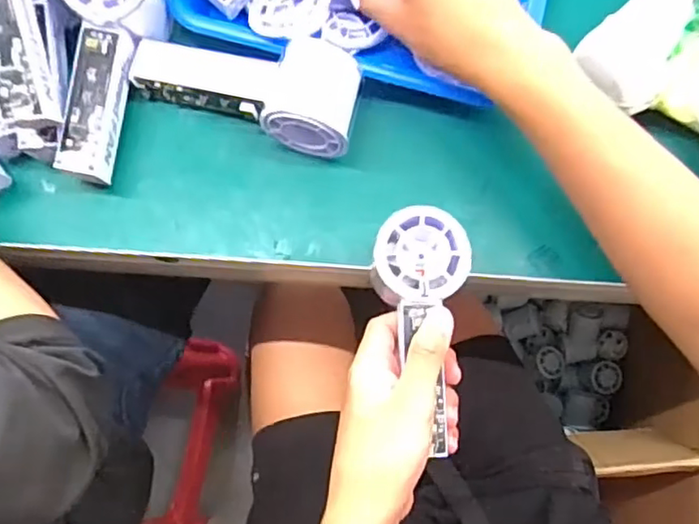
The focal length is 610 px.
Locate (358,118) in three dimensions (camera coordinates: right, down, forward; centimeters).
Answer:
(0.9, -9.7, 44.6)

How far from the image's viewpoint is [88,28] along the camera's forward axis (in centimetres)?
44.0

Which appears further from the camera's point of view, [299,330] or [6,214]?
[299,330]

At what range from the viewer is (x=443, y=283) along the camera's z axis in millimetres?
367

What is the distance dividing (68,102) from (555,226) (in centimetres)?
33.3

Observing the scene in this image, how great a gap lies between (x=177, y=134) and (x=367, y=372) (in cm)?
22.7

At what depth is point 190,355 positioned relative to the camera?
3.572 feet

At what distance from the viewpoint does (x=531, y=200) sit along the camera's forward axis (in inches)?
16.77

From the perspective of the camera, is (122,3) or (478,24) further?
(122,3)

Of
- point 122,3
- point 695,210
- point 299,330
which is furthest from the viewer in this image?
point 299,330

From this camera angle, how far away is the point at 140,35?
0.462 m

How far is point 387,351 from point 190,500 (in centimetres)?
75.9

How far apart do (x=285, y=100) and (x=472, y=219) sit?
0.489ft

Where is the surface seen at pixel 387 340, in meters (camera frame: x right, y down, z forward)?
(0.025, 0.051, 0.383)

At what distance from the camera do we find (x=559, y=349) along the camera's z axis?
3.378 ft

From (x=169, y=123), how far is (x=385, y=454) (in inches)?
11.15

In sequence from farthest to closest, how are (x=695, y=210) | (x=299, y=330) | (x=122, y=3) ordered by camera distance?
(x=299, y=330), (x=122, y=3), (x=695, y=210)

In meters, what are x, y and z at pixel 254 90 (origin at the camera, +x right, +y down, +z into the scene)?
(-0.059, -0.109, 0.427)

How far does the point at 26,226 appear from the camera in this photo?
46.6 cm

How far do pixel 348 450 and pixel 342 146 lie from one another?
0.663 ft

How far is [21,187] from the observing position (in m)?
0.465

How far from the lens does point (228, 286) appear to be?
110.3 cm
